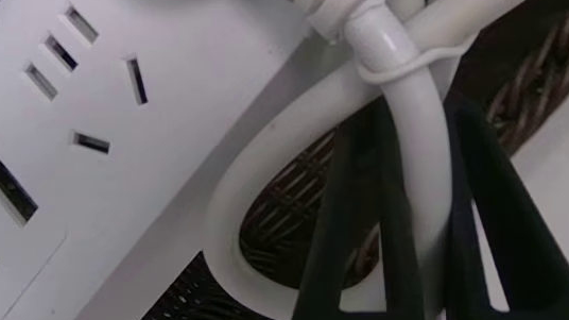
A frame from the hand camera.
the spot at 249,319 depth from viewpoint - 258 mm
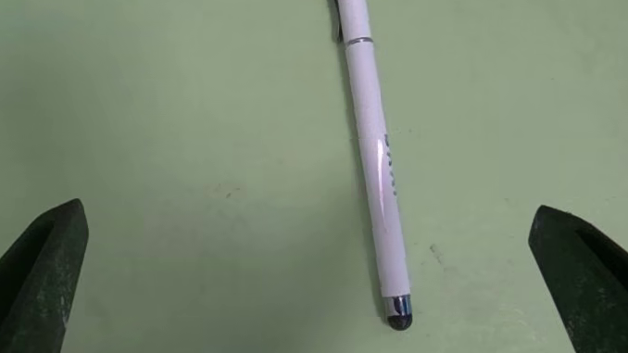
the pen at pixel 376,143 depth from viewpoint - 193 mm
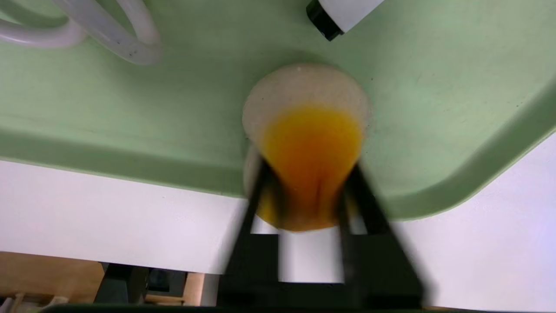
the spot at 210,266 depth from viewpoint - 237 mm
